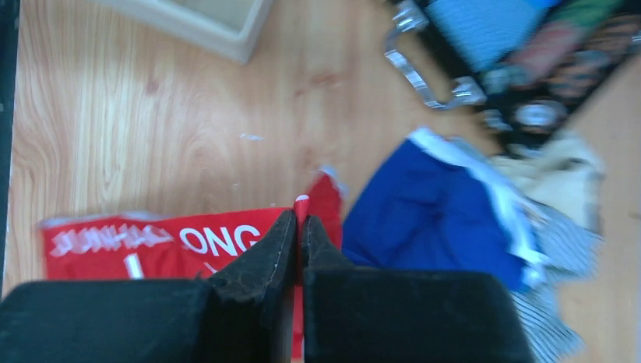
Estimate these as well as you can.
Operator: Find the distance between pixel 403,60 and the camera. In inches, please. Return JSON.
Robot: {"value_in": 13.9}
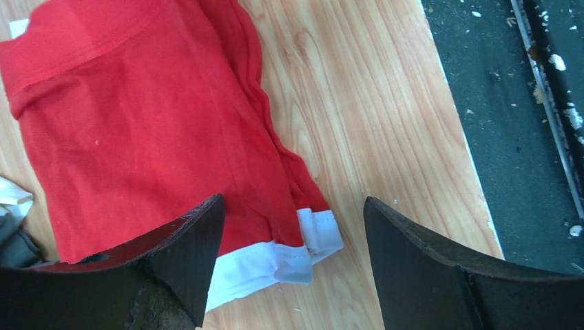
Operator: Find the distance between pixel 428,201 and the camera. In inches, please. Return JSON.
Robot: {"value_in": 5.6}
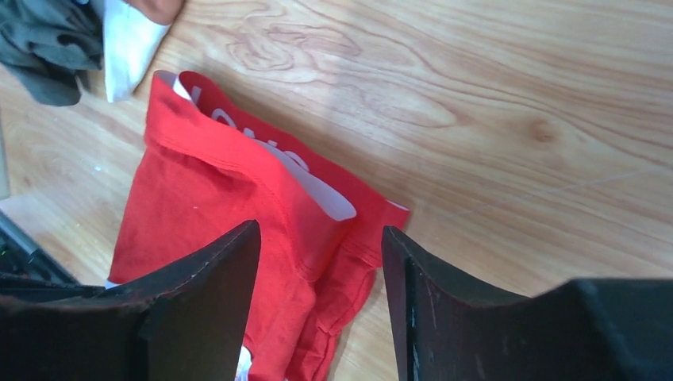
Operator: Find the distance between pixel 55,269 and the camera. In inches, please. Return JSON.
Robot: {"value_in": 19.4}
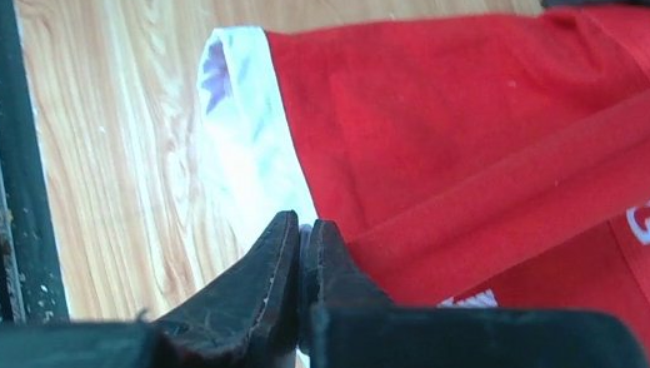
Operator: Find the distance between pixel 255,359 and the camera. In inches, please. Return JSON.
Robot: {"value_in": 2.5}
